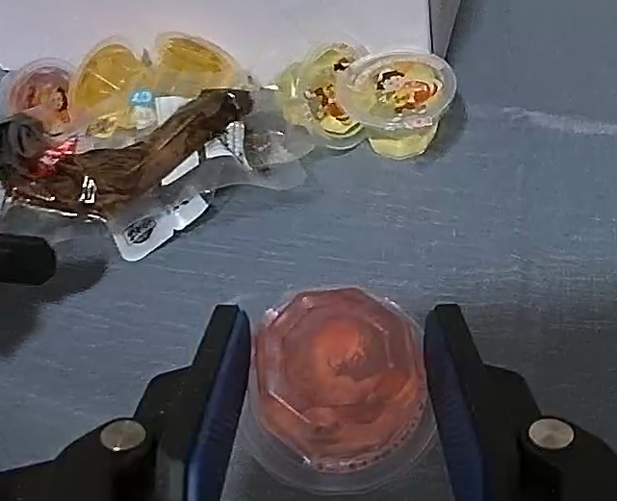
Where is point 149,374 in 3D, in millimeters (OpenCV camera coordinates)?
(-55, 44, 198)

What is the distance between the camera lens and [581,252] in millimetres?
199

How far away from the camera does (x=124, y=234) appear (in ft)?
0.775

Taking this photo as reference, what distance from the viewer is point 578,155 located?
0.225 metres

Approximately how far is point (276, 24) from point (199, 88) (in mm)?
44

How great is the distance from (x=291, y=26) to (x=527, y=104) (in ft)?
0.368

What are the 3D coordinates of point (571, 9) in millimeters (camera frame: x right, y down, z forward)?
(149, -133, 290)

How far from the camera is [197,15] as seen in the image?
25.5 cm

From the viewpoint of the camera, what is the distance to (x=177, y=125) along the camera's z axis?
0.228m

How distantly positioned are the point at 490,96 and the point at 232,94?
0.117m

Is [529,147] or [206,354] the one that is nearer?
[206,354]

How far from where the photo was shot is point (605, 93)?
9.64 inches

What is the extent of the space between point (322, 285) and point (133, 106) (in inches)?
4.48

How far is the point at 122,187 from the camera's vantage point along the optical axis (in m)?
0.220

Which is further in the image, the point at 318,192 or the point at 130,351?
the point at 318,192

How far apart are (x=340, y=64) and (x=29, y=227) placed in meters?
0.156

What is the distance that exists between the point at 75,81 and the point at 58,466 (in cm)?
23.1

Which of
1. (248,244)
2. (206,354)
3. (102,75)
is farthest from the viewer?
(102,75)

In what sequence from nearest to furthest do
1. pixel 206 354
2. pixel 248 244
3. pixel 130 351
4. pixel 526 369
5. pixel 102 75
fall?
pixel 206 354, pixel 526 369, pixel 130 351, pixel 248 244, pixel 102 75

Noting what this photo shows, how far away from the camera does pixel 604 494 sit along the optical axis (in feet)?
0.218

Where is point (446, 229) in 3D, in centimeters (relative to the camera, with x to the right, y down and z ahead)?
(5.1, -0.7, 21.5)

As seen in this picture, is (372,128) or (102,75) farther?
(102,75)

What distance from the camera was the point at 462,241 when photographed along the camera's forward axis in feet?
0.692
